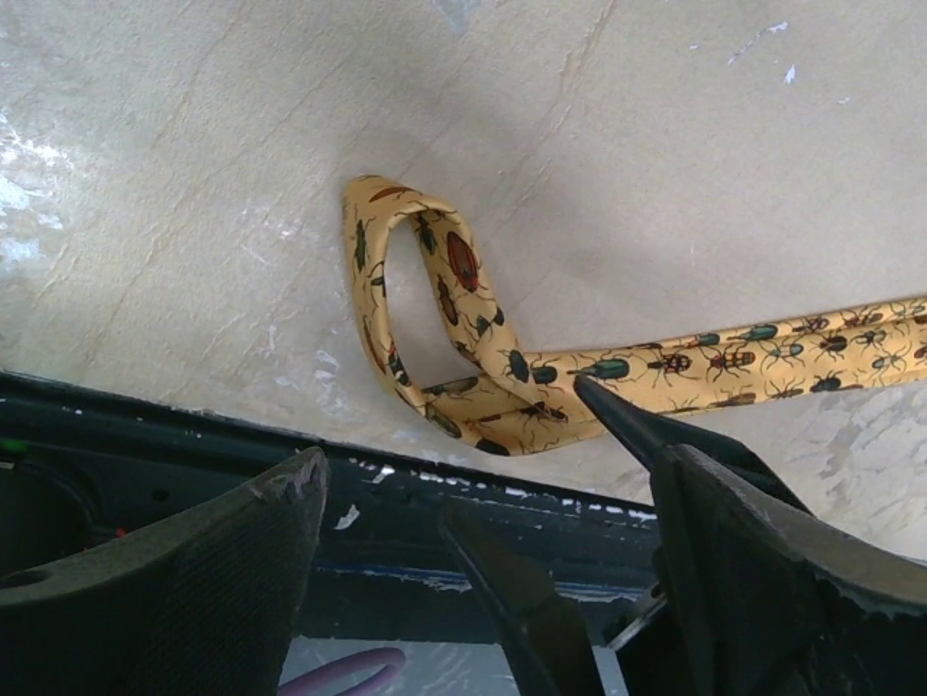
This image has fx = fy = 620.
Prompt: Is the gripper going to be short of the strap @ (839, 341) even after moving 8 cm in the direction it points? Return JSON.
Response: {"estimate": true}

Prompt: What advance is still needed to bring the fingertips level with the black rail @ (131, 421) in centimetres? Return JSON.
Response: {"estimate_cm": 5.7}

